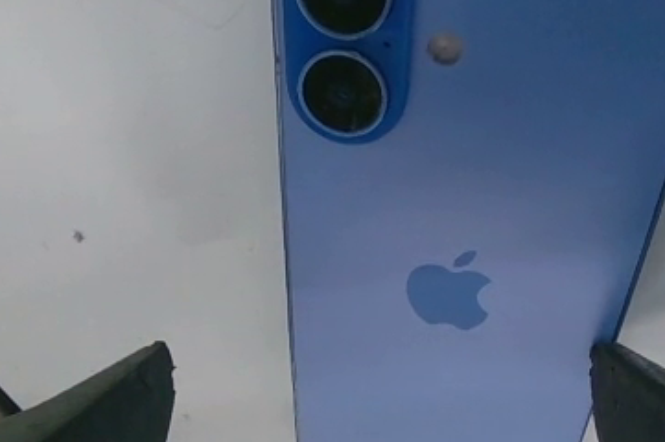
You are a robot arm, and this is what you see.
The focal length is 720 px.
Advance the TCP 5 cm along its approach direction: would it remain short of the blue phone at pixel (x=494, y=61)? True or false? False.
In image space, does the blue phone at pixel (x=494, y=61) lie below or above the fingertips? Above.
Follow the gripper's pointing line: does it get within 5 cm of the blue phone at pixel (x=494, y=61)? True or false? False.
